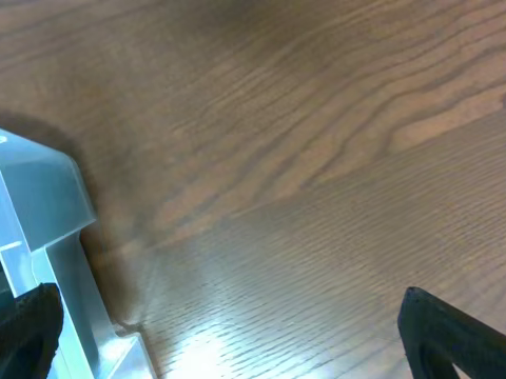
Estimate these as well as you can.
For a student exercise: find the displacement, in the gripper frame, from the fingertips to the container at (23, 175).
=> 11.3 cm left; 0.0 cm up; 9.9 cm forward
